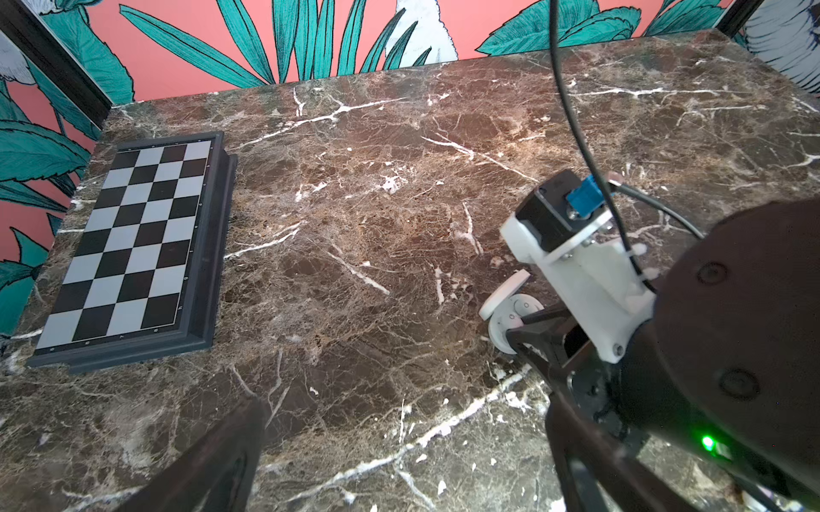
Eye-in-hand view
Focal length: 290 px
Please report the distance between the lens and the chessboard. Give it in mm. Roughly is fine. Answer: 258
What's the real length of the chessboard, longest dimension in mm? Roughly is fine. Answer: 254
